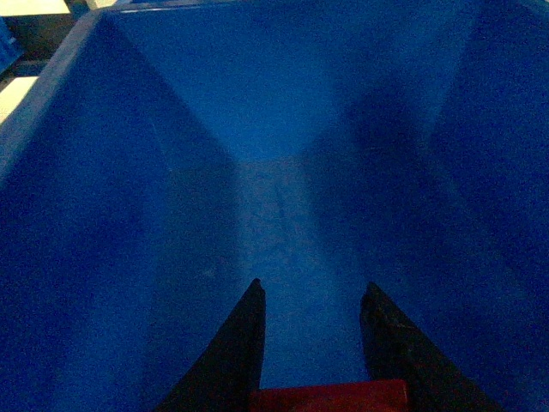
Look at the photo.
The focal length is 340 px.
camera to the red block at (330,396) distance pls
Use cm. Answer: 6.5 cm
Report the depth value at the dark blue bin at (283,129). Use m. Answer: 0.380 m
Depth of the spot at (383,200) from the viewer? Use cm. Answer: 35.7 cm
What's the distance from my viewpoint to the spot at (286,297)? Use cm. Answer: 28.7 cm
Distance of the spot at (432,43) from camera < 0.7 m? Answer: Yes
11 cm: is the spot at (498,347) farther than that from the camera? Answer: Yes
